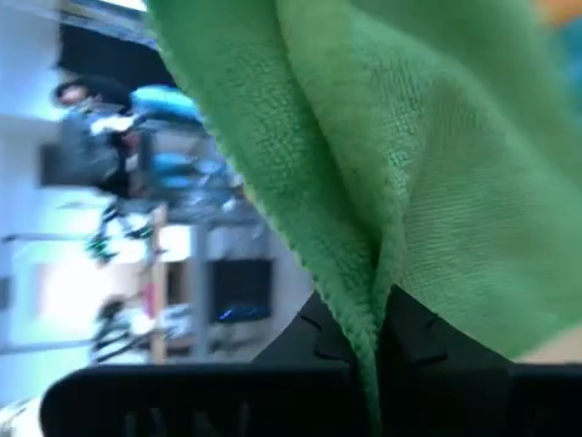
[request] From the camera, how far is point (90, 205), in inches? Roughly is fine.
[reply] 139 inches or so.
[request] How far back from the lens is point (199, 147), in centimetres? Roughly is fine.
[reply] Looks like 352 centimetres.
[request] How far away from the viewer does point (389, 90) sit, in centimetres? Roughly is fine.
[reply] Around 11 centimetres.
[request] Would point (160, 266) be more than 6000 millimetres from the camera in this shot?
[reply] no
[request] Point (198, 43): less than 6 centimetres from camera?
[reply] no
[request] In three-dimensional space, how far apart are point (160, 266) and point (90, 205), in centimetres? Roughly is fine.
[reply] About 96 centimetres apart.
